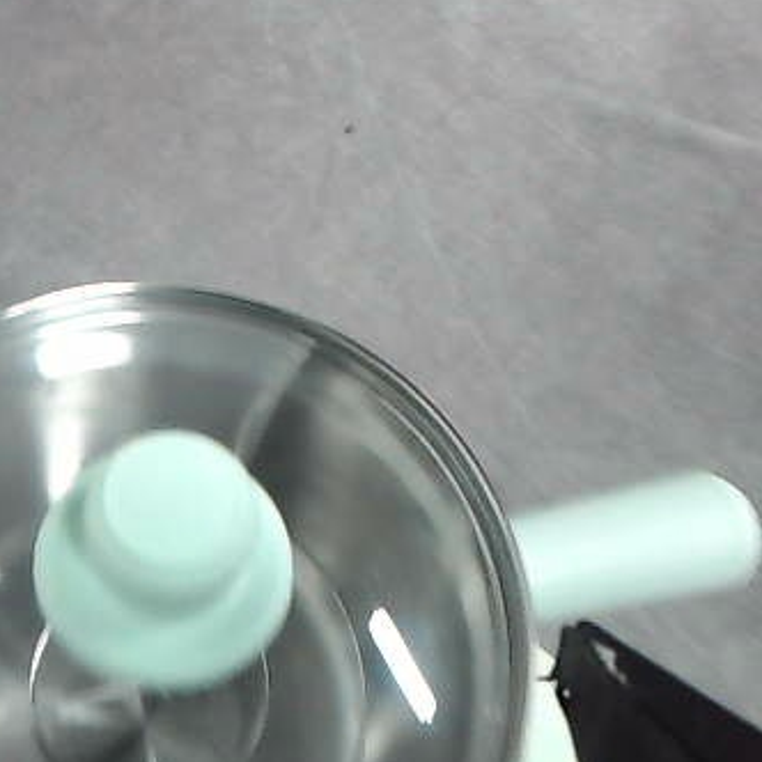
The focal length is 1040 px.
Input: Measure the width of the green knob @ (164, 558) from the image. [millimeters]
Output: Roughly 47 millimeters.
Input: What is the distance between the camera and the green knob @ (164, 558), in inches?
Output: Roughly 7.1 inches.
